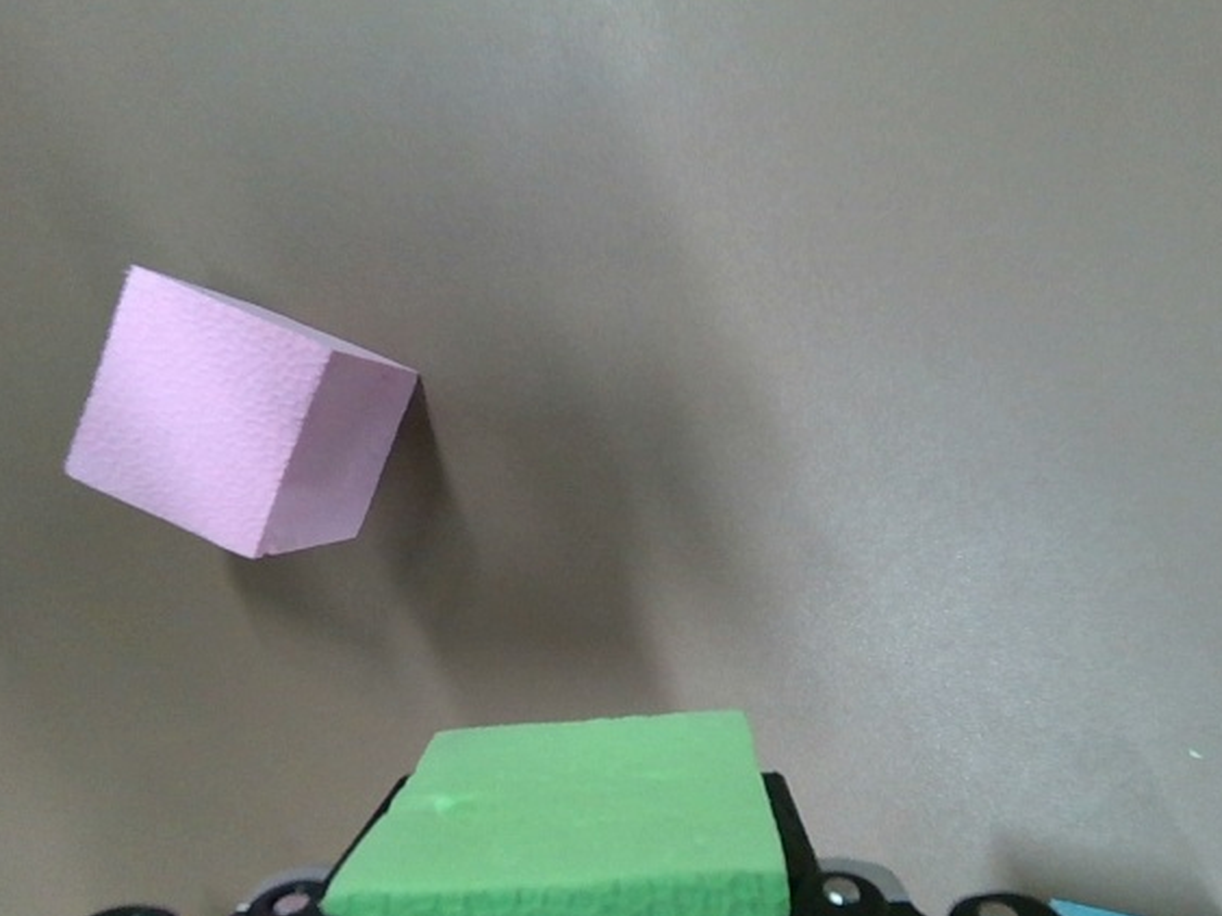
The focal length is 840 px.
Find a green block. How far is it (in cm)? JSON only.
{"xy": [582, 867], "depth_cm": 10.8}
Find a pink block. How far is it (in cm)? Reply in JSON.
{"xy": [235, 422], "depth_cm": 21.8}
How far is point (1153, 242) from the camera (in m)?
0.246
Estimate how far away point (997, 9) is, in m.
0.248
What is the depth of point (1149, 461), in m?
0.249
